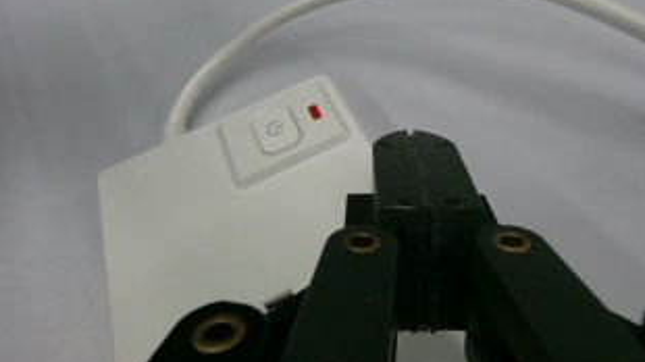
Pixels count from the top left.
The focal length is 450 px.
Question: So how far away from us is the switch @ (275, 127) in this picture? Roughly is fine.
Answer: 14 centimetres

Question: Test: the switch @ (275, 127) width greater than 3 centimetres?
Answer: no

